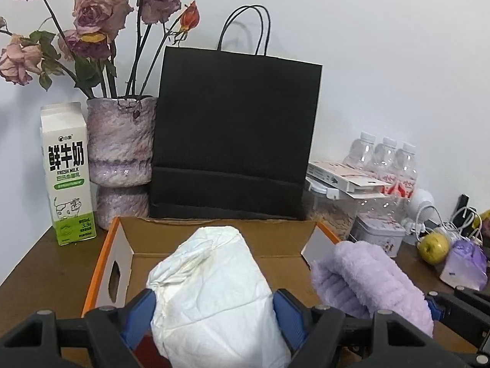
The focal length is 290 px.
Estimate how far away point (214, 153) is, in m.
0.454
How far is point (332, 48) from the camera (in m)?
0.464
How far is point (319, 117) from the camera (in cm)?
53.2
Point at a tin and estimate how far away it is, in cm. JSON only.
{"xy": [377, 233], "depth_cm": 49.1}
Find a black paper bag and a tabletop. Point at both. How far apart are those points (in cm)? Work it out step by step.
Black paper bag: at (234, 129), depth ≈ 43.6 cm
Tabletop: at (25, 276), depth ≈ 36.0 cm
Offset across the image ≈ 39.1 cm
Depth offset = 43.6 - 36.0 = 7.6 cm
Total distance = √(offset across the image² + depth offset²) = √(39.1² + 7.6²) = 39.8 cm
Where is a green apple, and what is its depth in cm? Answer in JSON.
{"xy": [434, 247], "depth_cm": 47.2}
